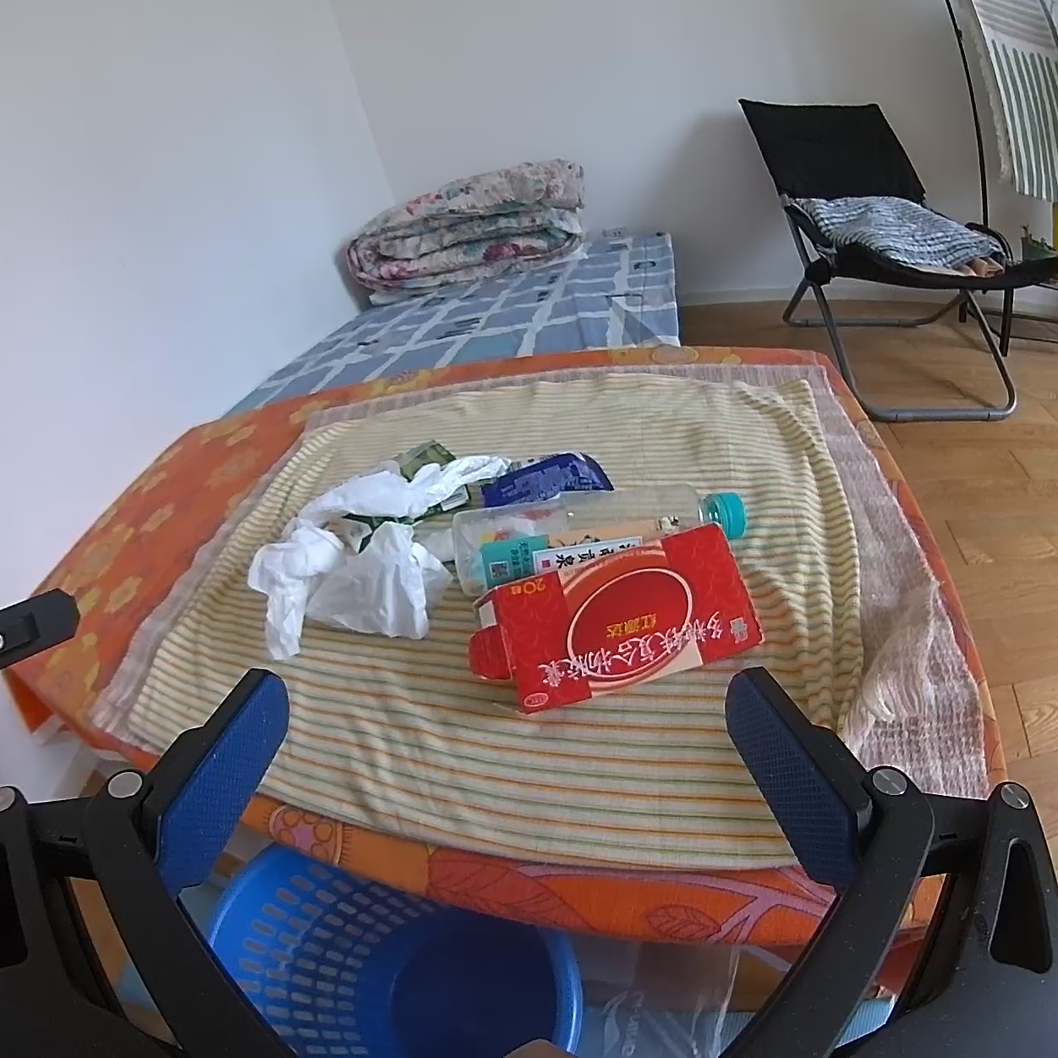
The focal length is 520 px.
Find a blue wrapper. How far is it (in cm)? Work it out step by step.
Location: (545, 479)
Endpoints: (479, 488), (602, 469)
Apparent span = √((602 − 479)² + (488 − 469)²) = 124 px
Actual span ≈ 10.0 cm
Distance = focal length × actual span / apparent span = 520 × 10.0 / 124 = 41.9 cm
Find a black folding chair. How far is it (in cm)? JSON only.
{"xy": [835, 153], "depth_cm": 102.7}
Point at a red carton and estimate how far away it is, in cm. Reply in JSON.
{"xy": [621, 615], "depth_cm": 26.6}
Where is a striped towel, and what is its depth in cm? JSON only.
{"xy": [604, 746], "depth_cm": 24.5}
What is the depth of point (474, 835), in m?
0.222
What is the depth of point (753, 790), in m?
0.206
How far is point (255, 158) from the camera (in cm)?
105.0
